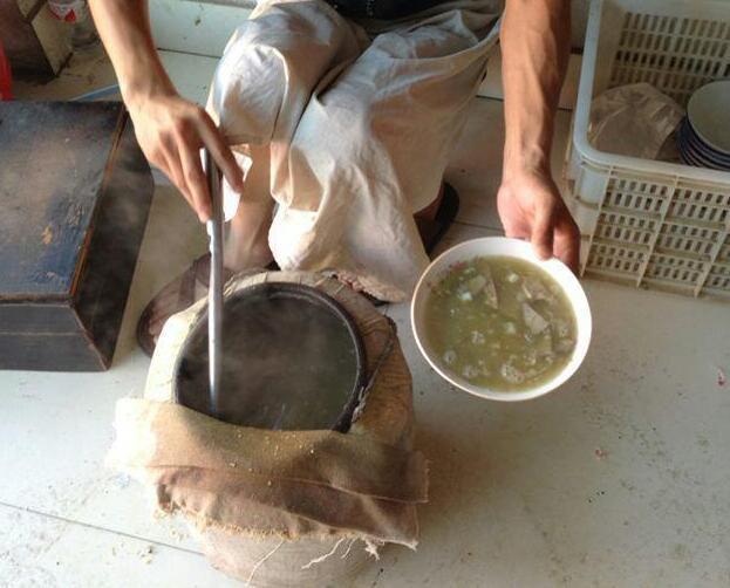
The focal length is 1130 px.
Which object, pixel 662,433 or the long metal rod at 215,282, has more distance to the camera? pixel 662,433
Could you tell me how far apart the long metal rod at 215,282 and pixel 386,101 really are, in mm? 316 millimetres
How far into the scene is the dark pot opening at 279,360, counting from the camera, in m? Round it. 1.15 metres
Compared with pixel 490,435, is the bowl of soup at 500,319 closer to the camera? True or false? true
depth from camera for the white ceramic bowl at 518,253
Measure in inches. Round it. 46 inches
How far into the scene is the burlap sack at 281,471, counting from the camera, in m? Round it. 1.05 metres
